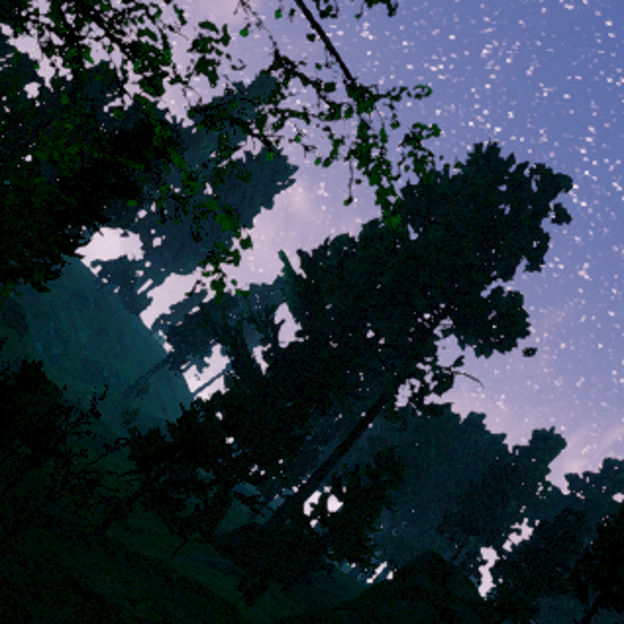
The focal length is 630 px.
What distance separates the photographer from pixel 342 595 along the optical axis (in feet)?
202

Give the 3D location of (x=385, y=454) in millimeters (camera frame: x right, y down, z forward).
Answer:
(7023, 13557, 57596)

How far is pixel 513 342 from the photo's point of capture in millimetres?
67031

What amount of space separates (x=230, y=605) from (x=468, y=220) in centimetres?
5518

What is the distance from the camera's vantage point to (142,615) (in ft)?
84.8

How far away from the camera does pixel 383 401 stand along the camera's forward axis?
68.5 meters

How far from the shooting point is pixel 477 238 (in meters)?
78.4

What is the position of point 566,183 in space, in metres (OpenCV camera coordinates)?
(31.11, -15.21, 77.43)

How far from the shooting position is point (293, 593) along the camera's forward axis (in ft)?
180

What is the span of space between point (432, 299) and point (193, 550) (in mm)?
39285

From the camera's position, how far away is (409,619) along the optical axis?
29111 millimetres

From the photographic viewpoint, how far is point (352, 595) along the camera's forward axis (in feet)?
206

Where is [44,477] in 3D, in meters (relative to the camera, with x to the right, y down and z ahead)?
(-21.03, 13.35, 50.18)

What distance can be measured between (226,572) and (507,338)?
3702 cm

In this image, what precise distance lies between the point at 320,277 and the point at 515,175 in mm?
28090

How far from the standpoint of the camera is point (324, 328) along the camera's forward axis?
2803 inches
